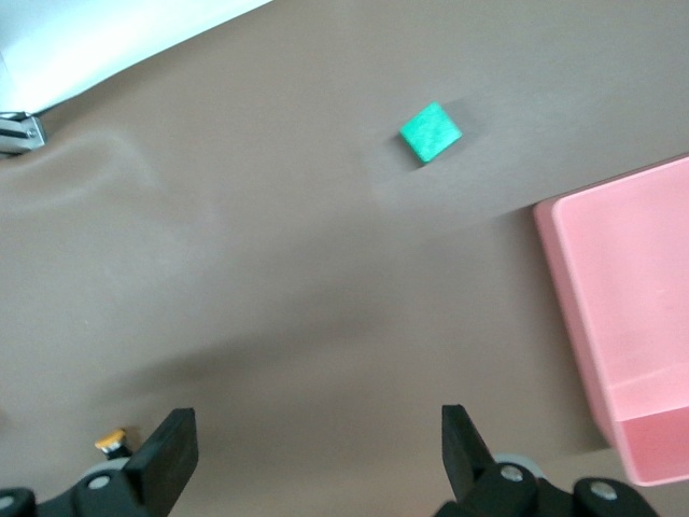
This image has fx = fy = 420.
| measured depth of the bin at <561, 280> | 48.7 centimeters |
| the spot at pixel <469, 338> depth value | 54.3 centimeters |
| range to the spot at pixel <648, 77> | 46.4 centimeters |
